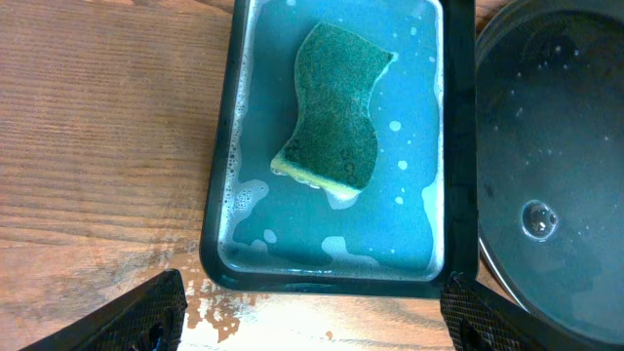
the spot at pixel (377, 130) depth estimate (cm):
25.2
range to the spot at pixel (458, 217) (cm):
23.5
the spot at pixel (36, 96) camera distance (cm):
21.4
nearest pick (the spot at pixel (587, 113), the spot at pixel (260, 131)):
spot at pixel (260, 131)
